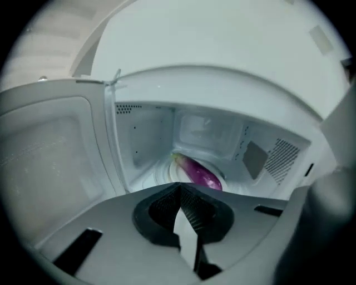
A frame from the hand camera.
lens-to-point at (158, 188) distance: 3.4 in
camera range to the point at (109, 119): 4.1 in
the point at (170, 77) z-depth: 2.5 in
